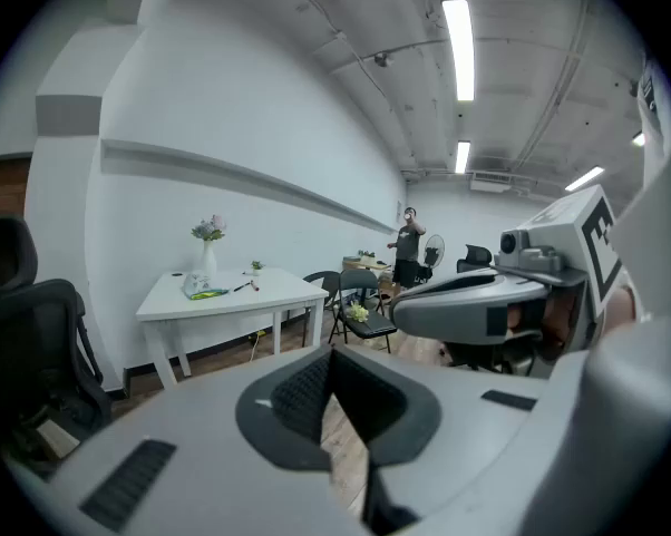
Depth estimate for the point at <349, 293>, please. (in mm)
Approximately 2872 mm
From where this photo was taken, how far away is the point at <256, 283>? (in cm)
Approximately 82.8 cm
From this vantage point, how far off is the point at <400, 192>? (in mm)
Approximately 4168 mm
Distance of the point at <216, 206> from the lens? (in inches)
Approximately 39.2 in
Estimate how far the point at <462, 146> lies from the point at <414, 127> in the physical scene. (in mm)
Approximately 956 mm
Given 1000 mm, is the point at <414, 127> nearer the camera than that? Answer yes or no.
No
